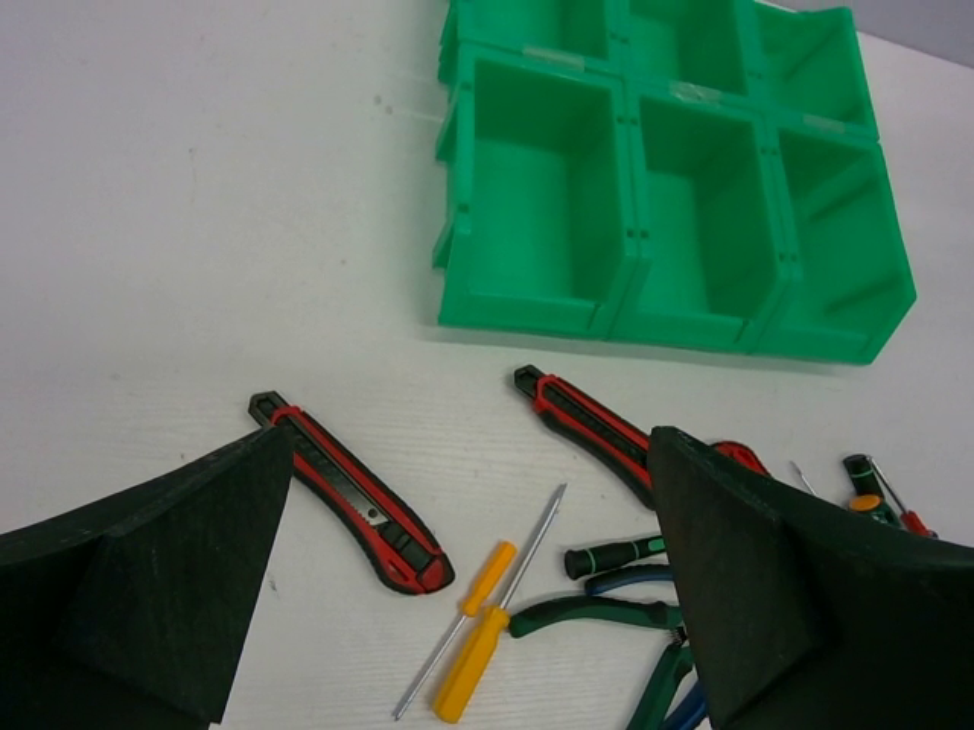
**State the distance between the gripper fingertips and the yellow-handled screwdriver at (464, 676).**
24.6 cm, roughly.

